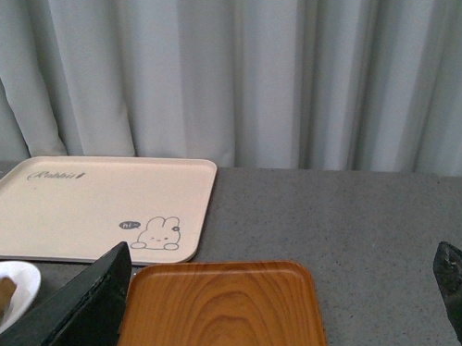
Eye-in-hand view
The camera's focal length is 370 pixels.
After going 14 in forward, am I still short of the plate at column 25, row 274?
No
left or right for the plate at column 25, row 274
left
